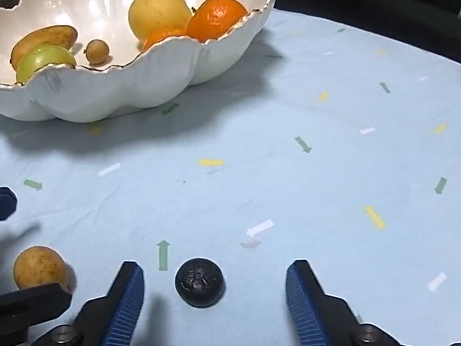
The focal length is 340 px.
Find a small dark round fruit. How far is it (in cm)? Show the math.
Pixel: (200, 282)
Edges: (182, 264), (218, 301)
Apparent span = √((218 - 182)² + (301 - 264)²) = 52 px
Physical span ≈ 2.2 cm
Depth = focal length · physical span / apparent span = 340 · 2.2 / 52 = 14.4 cm
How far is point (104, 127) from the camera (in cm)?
22.5
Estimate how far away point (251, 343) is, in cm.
12.5
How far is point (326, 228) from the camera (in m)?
0.162
